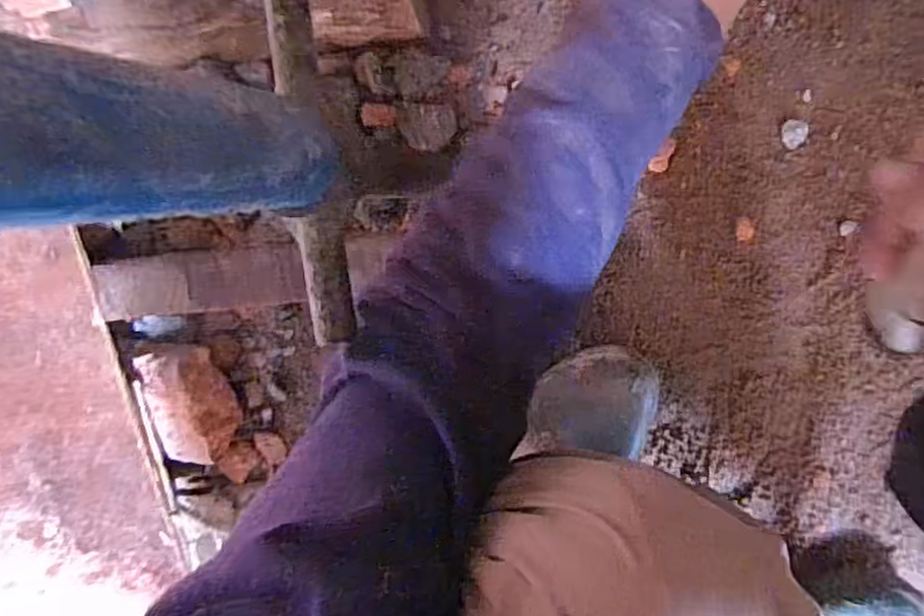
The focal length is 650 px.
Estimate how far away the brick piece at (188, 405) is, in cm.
58.1
